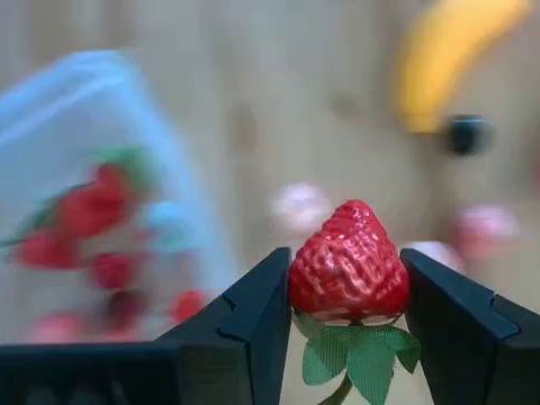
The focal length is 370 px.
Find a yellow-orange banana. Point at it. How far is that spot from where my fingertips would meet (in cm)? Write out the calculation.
Where the fingertips would meet: pixel (355, 263), depth ≈ 10.9 cm
Yellow-orange banana: pixel (460, 24), depth ≈ 19.4 cm
Ahead = object depth - fingertip depth = 19.4 - 10.9 = 8.5 cm
Right of the fingertips ≈ 6.4 cm
Down from the fingertips ≈ -11.2 cm
Distance = sqrt(ahead^2 + right^2 + down^2) = sqrt(8.5^2 + 6.4^2 + (-11.2)^2) = 15.4 cm
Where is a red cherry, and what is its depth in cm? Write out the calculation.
Pixel: (113, 264)
Edge pixels: (113, 252), (113, 288)
Span in the image = 288 - 252 = 36 px
Physical span ≈ 2.3 cm
Depth = focal length * physical span / span in the image = 370 * 2.3 / 36 = 23.6 cm
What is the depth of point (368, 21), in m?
0.233
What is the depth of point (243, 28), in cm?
24.5
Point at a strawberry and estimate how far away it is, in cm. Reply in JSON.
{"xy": [348, 271], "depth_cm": 8.5}
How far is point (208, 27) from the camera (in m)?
0.249
